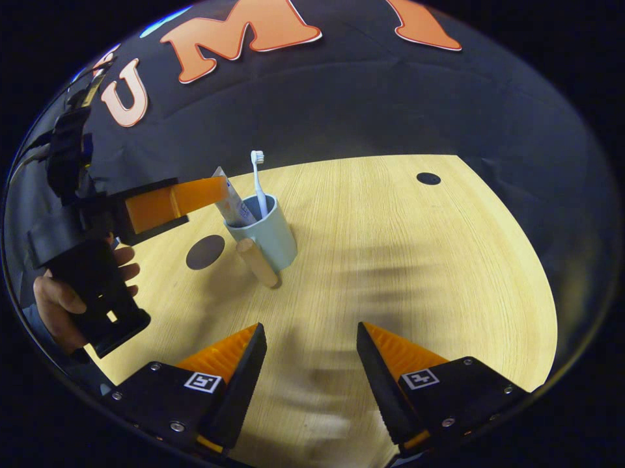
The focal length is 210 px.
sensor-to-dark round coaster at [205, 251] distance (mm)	378
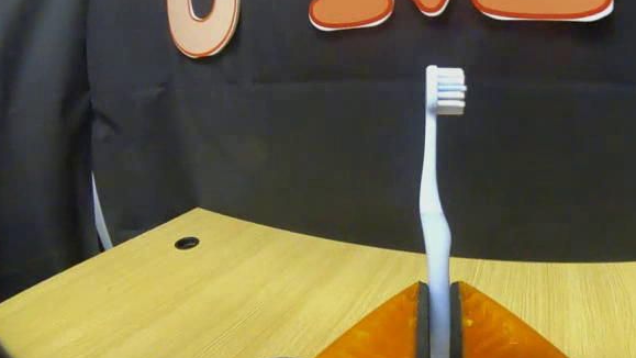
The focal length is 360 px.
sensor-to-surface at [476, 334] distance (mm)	95
